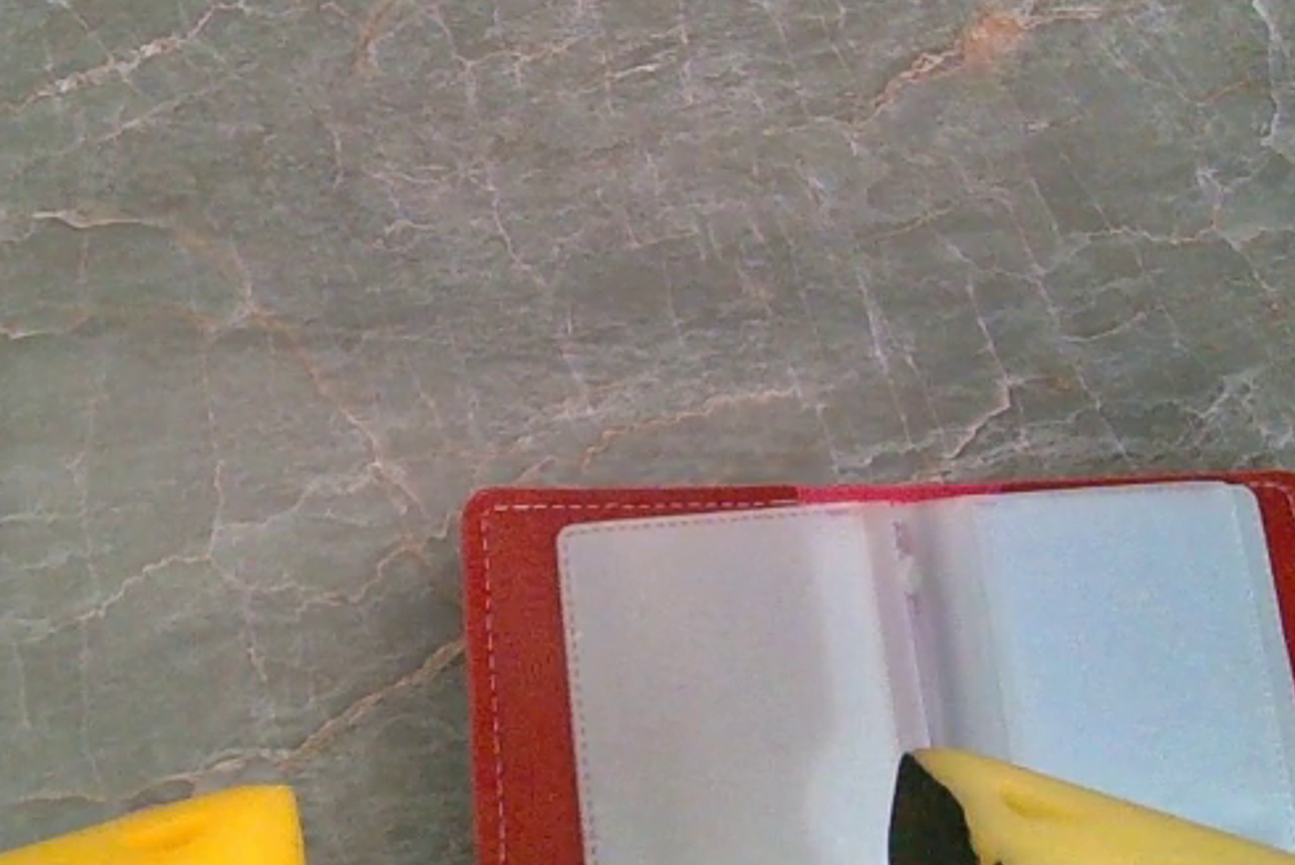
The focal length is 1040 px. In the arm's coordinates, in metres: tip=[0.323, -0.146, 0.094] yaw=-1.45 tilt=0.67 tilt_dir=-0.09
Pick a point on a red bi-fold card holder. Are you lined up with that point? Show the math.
Red bi-fold card holder: pixel (709, 665)
Spot straight below the gripper: (529, 739)
Gap right in the image ≈ 0.028 m
Gap up in the image ≈ 0.011 m
Image right, in the arm's axes = (cos(yaw), sin(yaw)) = (cos(-1.45), sin(-1.45)) = (0.121, -0.993)
Image up, in the arm's axes = (-sin(yaw), cos(yaw)) = (0.993, 0.121)
Move = gap right · image right + gap up · image up = 0.028 · (0.121, -0.993) + 0.011 · (0.993, 0.121) = (0.014, -0.026) m
New position = tip + move = (0.323, -0.146) + (0.014, -0.026) = (0.337, -0.172) m
Length of the move = √(0.014² + (-0.026)²) = 0.030 m
Lined up (within 0.02 m)? 0.030 ≥ 0.02, so no
